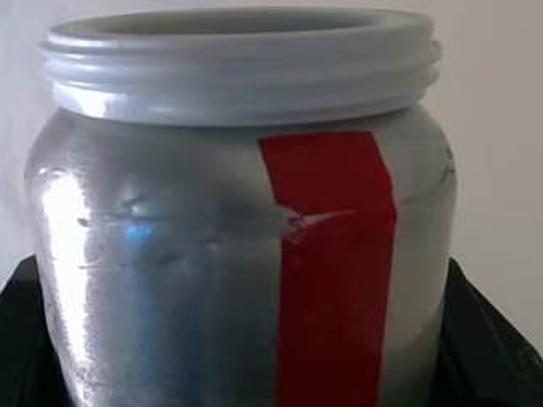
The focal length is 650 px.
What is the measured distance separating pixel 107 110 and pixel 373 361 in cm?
4.2

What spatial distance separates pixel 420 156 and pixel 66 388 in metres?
0.06

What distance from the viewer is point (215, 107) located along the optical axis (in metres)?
0.07

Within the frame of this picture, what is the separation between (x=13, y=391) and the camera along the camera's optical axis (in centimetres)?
7.8

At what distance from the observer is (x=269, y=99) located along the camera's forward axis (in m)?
0.07

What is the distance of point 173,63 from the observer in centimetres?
6.7

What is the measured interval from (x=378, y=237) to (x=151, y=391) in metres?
0.03

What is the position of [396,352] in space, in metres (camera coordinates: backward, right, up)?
(-0.080, 0.015, -0.018)

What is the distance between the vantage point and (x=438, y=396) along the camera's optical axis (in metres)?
0.09

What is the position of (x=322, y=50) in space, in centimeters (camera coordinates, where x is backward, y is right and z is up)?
(-6.9, 0.5, 1.6)

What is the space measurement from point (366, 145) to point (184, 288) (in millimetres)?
25

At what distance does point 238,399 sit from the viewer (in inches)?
2.95

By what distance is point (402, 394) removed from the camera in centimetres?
8.3

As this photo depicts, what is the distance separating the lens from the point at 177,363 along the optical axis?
0.07 metres

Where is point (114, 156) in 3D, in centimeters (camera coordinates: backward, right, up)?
(-7.1, -1.7, 0.5)

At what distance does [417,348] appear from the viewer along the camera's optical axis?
0.271 ft
